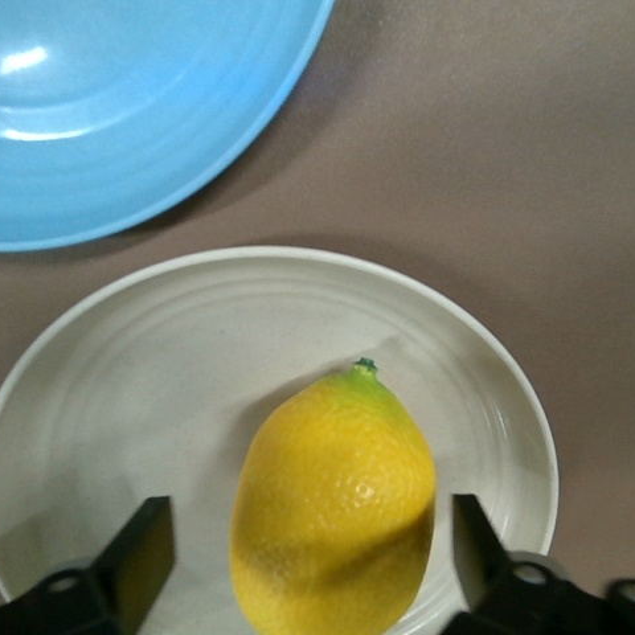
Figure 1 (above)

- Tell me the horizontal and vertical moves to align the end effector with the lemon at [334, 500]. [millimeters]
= 7 to the right; 14 up
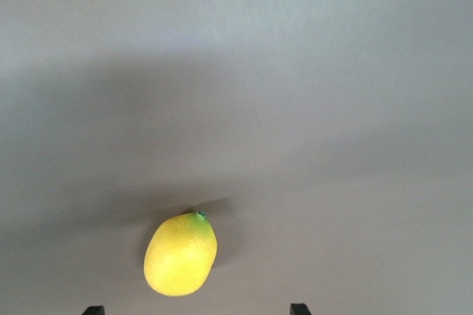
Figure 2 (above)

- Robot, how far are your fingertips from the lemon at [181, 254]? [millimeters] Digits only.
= 107
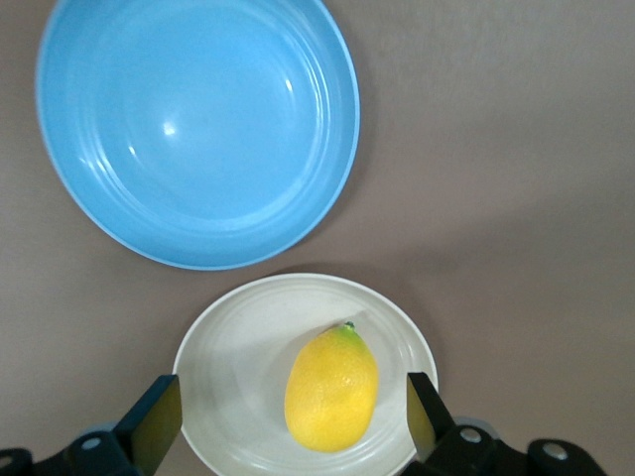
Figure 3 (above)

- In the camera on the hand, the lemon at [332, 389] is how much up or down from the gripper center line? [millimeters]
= 46 down
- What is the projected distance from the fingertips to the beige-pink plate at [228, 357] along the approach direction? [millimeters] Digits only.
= 129
